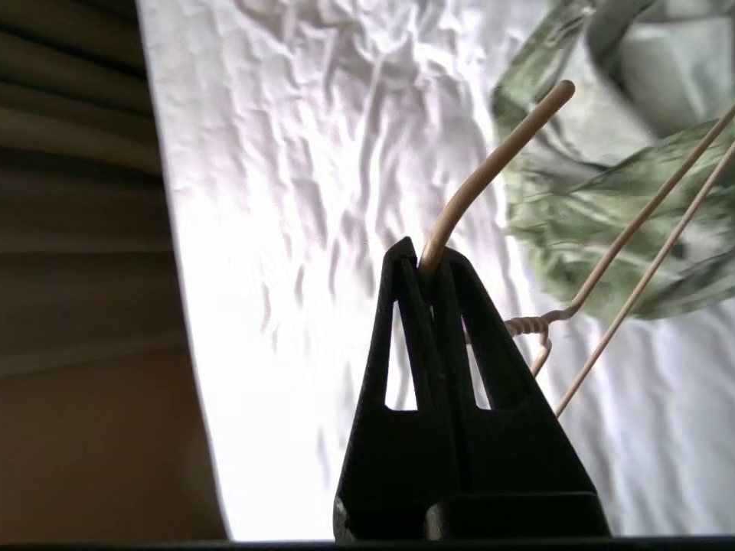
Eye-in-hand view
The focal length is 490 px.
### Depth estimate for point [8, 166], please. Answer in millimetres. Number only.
1366

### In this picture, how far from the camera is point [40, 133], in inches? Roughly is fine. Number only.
50

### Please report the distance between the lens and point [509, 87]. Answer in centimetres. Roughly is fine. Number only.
51

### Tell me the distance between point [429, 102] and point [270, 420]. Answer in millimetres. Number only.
518

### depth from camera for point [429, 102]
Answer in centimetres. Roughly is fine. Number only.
61

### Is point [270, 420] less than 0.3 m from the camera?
no

